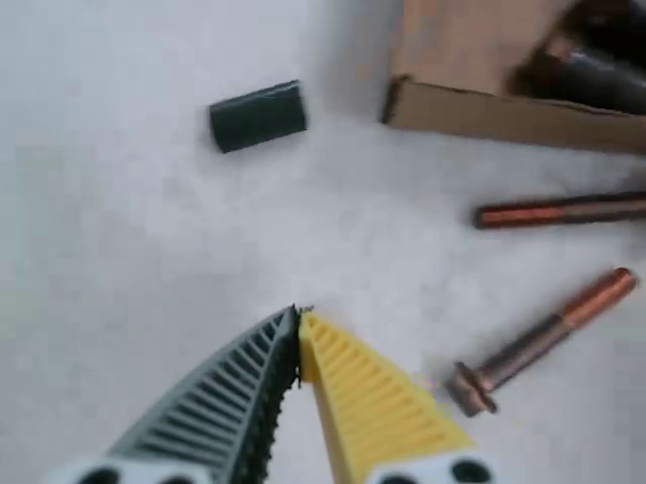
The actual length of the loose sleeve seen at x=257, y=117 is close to 3 cm.
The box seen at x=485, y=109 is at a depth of 14 cm.
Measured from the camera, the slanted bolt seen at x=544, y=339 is 15 cm away.
